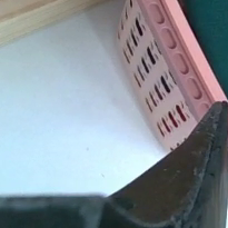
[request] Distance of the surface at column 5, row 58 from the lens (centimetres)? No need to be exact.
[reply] About 41 centimetres.
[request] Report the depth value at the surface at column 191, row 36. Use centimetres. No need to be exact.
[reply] About 25 centimetres.
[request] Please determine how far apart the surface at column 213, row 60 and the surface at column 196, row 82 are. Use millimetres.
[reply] About 52 millimetres.
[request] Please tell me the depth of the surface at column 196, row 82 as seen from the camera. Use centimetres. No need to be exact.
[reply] About 25 centimetres.
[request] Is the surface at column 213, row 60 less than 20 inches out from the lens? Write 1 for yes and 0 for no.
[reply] 1
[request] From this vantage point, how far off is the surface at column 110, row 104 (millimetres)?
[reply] About 422 millimetres.
